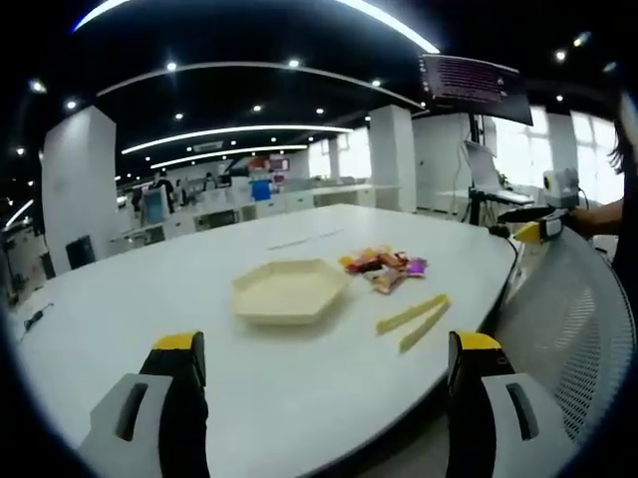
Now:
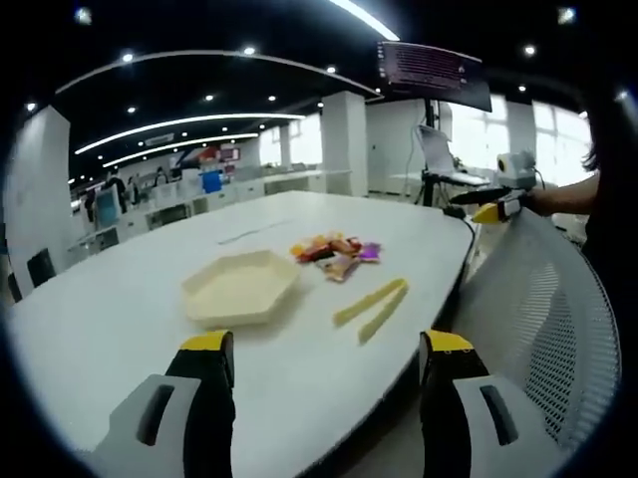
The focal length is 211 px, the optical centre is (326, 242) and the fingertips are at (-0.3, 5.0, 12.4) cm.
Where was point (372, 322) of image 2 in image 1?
[413, 333]
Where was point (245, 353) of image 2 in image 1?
[289, 352]
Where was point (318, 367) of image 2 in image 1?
[358, 371]
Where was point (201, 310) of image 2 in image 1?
[251, 308]
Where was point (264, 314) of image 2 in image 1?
[312, 316]
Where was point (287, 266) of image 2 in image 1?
[336, 275]
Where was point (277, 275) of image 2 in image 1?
[326, 282]
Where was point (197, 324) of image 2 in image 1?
[246, 320]
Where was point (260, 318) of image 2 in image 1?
[307, 320]
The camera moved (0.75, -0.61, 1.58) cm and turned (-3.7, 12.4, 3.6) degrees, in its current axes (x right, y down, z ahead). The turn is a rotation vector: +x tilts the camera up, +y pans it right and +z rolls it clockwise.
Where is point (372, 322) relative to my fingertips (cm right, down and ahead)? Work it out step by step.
In image 1: (413, 333)
Lens distortion: too large to triangulate
Estimated depth: about 24.4 cm
Right of the camera: about 5.7 cm
Down from the camera: about 9.9 cm
Offset = (right, down, depth) - fingertips = (5.7, 9.9, 24.4) - (-0.3, 5.0, 12.4) = (6.0, 4.9, 12.0) cm
Between the fingers? no
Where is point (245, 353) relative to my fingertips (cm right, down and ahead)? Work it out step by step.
In image 1: (289, 352)
Lens distortion: too large to triangulate
Estimated depth: about 21.7 cm
Right of the camera: about -9.7 cm
Down from the camera: about 13.3 cm
Offset = (right, down, depth) - fingertips = (-9.7, 13.3, 21.7) - (-0.3, 5.0, 12.4) = (-9.4, 8.3, 9.3) cm
Between the fingers? no
